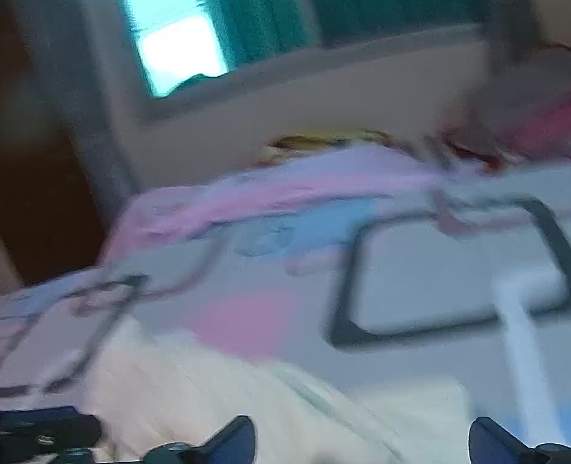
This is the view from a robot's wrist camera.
Prompt: Judging by depth only, is point (499, 22) nearer to the viewer than point (397, 289)?
Response: no

Prompt: From where the camera stands, is point (34, 173) or point (82, 70) closer?
Response: point (82, 70)

Prompt: How far would I have to move to get from point (88, 75) to point (499, 22) in a straight line, in cm?
Response: 176 cm

Prompt: Along the viewing direction, how far away is point (41, 106), in cm?
Response: 197 cm

Prompt: I'd like to know the distance between point (147, 59) and point (82, 70). In cm, please.
Response: 31 cm

Prompt: Quick check: how far is point (34, 173) from point (41, 106), in cm?
Response: 36 cm

Prompt: Point (88, 75) — depth, in cm?
Response: 187 cm

Prompt: In this picture, how far from the camera is point (147, 59), in cm?
Response: 196 cm

